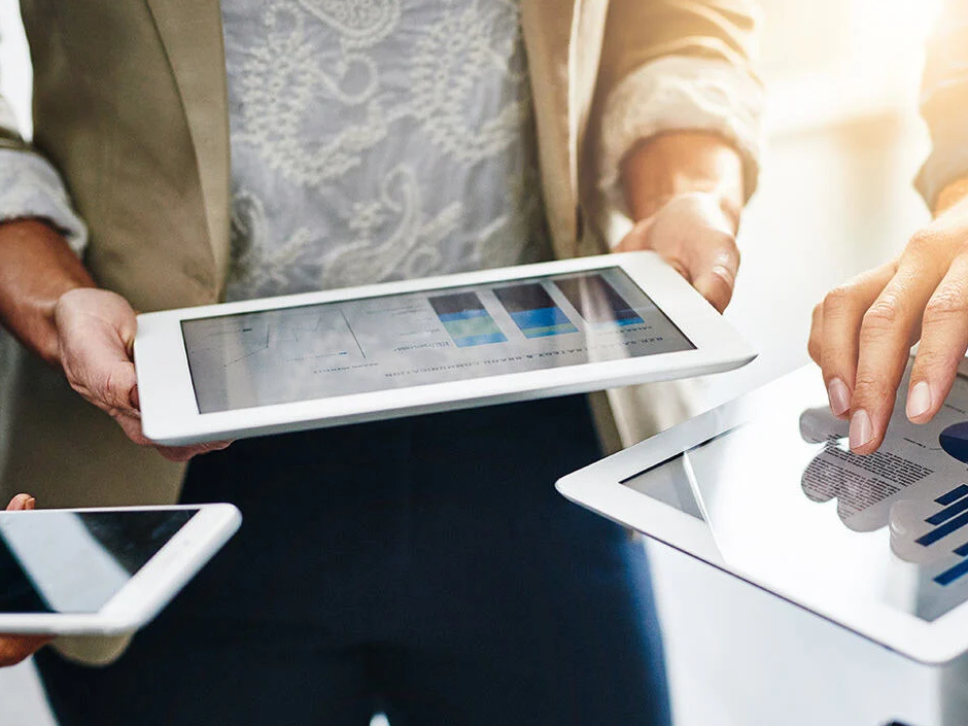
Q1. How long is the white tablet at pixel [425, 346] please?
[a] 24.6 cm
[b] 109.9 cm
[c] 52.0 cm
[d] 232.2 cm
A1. [a] 24.6 cm

